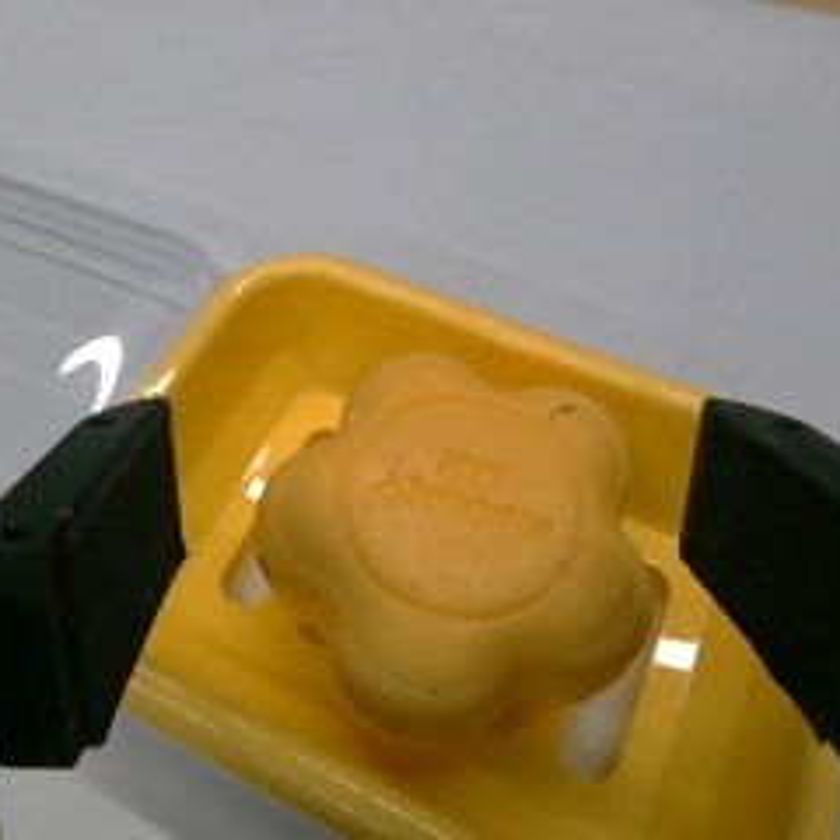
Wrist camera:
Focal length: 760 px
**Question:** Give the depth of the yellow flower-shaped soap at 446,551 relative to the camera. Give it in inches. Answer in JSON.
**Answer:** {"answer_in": 4.4}

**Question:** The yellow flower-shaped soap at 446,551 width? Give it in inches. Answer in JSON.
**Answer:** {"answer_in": 2.3}

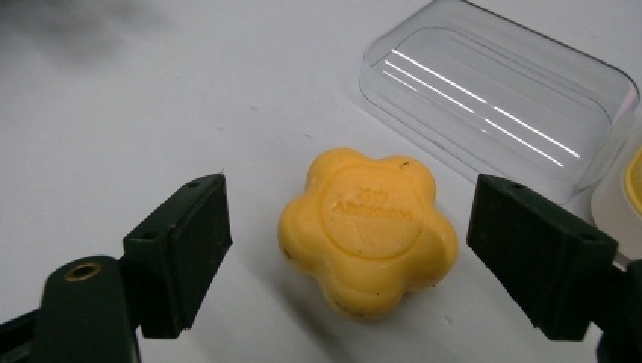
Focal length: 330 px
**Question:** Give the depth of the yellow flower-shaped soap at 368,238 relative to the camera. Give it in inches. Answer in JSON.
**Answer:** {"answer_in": 4.3}

